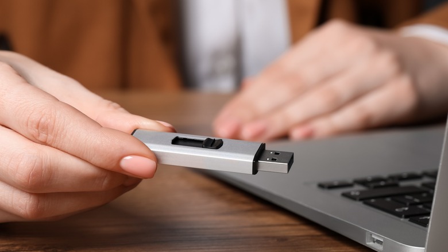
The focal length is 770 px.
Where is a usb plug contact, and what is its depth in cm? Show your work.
Position in the image: (275, 161)
Opposite edges: (257, 162), (293, 160)
Apparent size = √((293 - 257)² + (162 - 160)²) = 36 px
Physical size ≈ 1.3 cm
Distance = focal length · physical size / apparent size = 770 · 1.3 / 36 = 27.8 cm
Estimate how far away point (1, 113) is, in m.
0.30
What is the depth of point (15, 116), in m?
0.30
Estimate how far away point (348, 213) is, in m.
0.32
